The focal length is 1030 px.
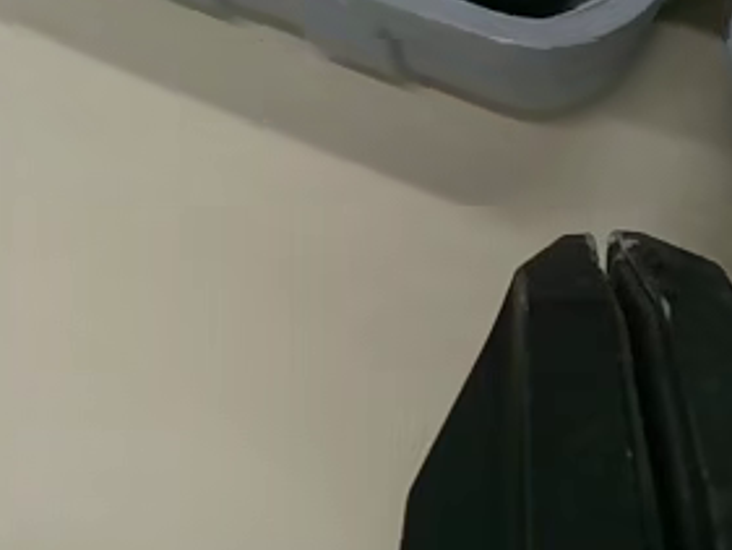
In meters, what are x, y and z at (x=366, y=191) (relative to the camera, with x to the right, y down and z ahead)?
(0.000, -0.010, 0.120)

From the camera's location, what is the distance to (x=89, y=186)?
12.7cm

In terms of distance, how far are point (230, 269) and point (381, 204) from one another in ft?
0.060

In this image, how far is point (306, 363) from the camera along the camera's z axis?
4.51 inches

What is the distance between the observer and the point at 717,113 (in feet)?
0.382

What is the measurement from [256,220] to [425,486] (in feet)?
0.192

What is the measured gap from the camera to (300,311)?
0.383ft

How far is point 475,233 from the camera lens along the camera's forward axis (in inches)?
4.55

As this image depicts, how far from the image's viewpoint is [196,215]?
123 millimetres

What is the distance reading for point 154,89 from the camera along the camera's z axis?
0.130 metres

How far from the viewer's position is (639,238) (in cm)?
9.3

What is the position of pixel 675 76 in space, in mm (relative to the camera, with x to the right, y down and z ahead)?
(37, -23, 119)

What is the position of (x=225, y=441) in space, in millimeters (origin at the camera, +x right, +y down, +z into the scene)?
(-14, 17, 114)

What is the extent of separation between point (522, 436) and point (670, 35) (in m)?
0.072

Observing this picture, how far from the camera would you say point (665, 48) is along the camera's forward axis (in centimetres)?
12.0

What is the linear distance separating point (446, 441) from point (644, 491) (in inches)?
0.59

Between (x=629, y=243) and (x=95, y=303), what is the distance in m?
0.061
